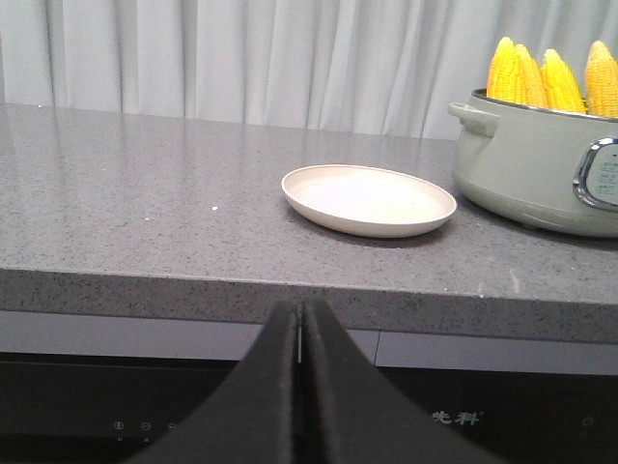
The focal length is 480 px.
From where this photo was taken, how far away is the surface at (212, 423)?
6.8 centimeters
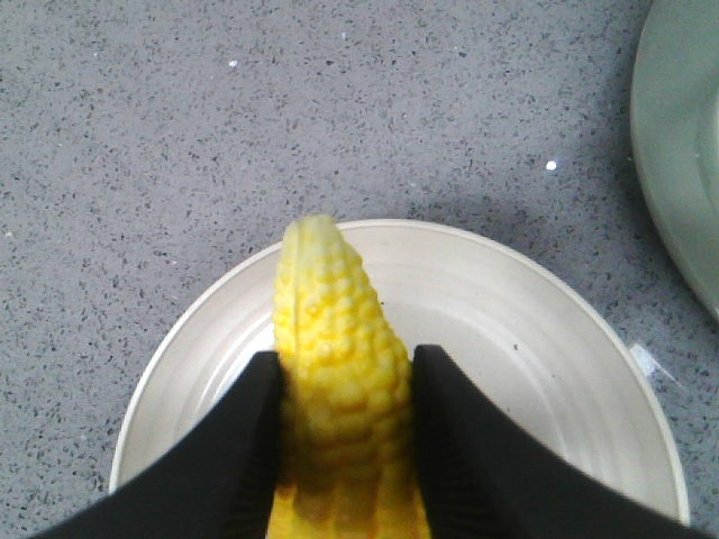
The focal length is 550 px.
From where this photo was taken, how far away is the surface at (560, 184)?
24.3 centimeters
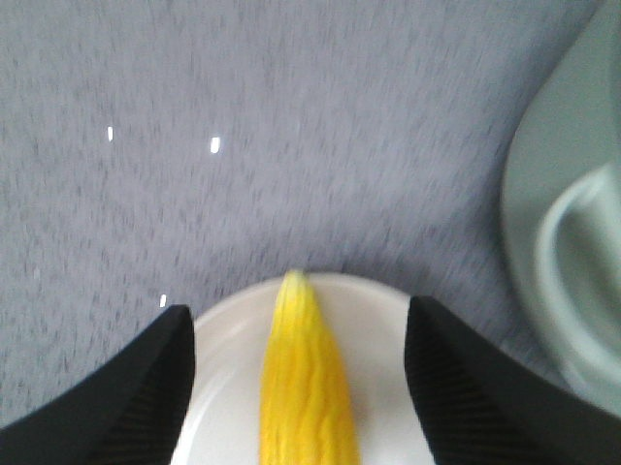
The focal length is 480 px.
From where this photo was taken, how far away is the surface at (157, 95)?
33.7 centimeters
